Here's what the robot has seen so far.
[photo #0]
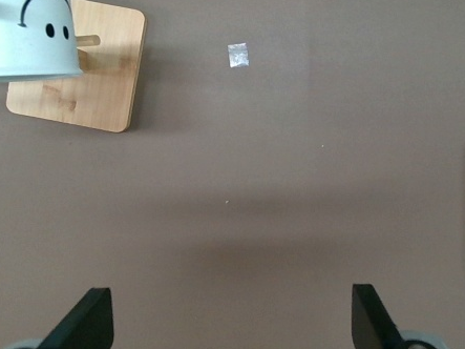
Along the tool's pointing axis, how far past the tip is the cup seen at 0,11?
Close to 9.7 centimetres.
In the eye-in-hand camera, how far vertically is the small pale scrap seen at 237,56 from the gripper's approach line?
Around 14.0 centimetres up, I think.
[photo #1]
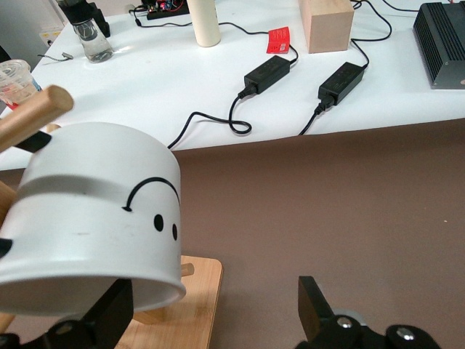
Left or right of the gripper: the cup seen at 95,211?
Going by the photo, left.
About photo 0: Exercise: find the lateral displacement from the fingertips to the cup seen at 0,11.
Roughly 15.1 centimetres left for the cup seen at 0,11.
